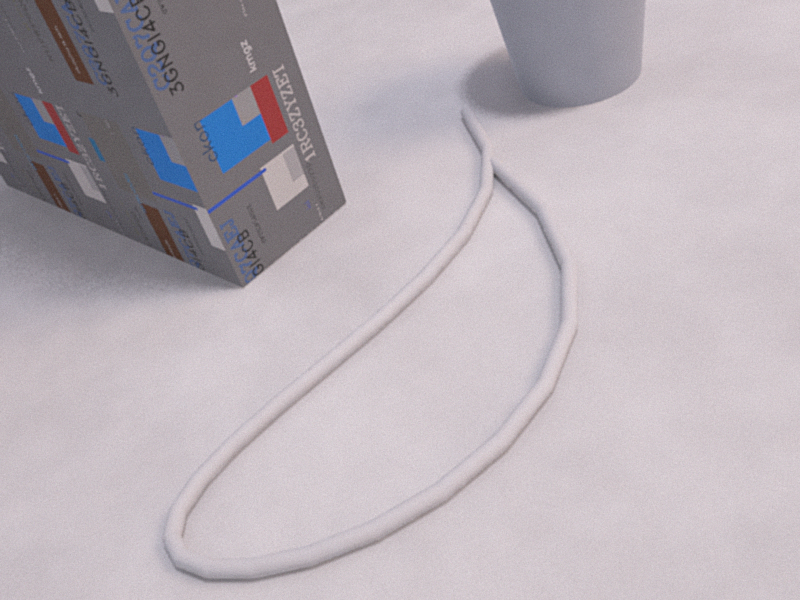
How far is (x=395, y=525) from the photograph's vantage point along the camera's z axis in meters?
0.225

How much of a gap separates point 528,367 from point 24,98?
227 millimetres

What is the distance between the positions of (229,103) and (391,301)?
8.5 cm

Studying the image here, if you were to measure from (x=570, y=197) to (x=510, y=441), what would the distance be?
0.371 feet

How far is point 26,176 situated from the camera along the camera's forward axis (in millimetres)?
412

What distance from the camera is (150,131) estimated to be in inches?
11.56

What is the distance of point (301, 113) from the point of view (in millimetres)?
322

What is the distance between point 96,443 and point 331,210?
123mm

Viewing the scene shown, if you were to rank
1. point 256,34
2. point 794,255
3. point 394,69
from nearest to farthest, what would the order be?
point 794,255 < point 256,34 < point 394,69

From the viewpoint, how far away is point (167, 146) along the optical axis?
0.292 m

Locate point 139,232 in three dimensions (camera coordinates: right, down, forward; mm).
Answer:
(-104, -27, 359)

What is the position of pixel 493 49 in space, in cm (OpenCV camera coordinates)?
(4.4, -11.7, 42.2)

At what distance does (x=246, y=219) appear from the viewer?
1.040ft

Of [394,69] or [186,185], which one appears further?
[394,69]

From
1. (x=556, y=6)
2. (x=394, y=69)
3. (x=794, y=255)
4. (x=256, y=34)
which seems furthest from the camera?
(x=394, y=69)

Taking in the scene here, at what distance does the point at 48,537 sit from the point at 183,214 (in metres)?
0.118

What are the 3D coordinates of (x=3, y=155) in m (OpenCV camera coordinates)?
(-0.182, -0.066, 0.415)

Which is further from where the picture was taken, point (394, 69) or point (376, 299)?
point (394, 69)

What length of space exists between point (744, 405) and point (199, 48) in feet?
0.630

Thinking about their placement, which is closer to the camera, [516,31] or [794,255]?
[794,255]

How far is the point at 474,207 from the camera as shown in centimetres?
31.9

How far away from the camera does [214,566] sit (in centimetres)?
22.7

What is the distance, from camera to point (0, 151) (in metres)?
0.414
